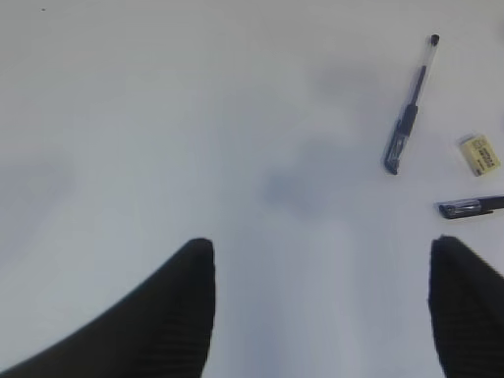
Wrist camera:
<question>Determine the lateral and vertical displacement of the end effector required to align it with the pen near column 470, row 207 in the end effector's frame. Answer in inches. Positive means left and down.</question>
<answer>[-5.0, 4.9]</answer>
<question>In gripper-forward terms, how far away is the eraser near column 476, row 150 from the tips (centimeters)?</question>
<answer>29.8</answer>
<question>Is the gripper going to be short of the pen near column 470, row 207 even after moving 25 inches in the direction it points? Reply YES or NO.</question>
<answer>NO</answer>
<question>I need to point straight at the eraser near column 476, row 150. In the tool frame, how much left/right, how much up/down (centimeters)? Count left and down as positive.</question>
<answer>[-13.9, 8.7]</answer>
